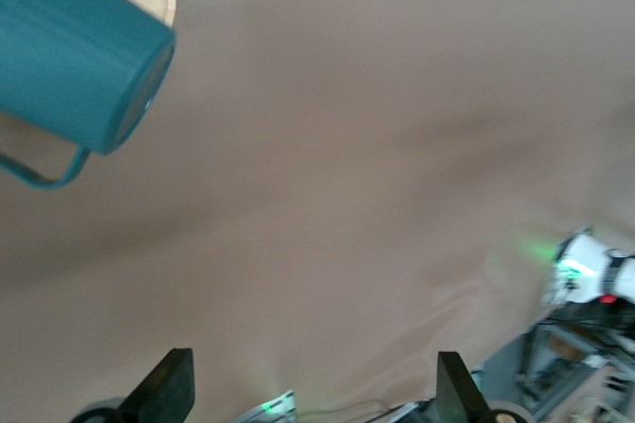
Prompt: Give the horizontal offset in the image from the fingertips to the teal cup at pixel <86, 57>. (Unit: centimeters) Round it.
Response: left: 10

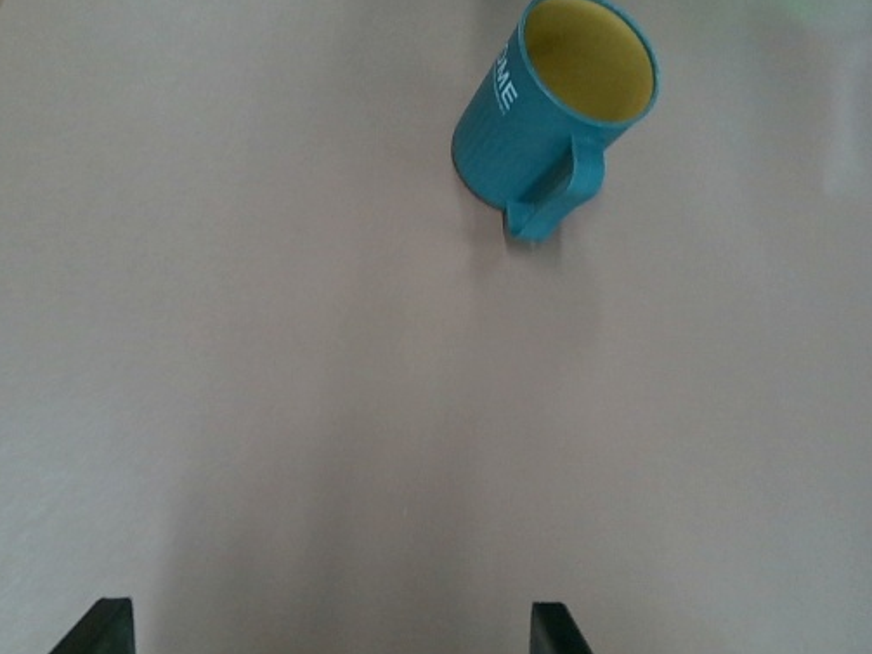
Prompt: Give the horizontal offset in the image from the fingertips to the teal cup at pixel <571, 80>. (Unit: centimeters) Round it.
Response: right: 12

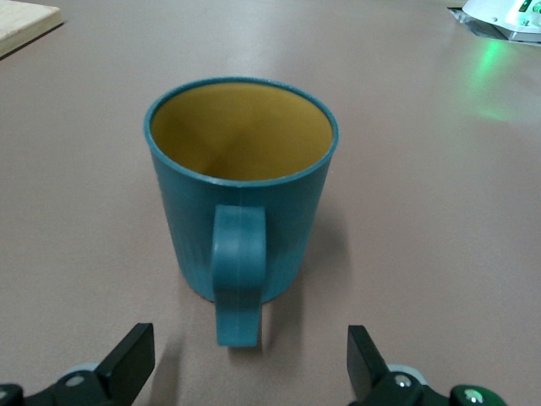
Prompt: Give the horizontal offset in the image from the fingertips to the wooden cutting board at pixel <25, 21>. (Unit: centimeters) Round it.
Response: left: 28

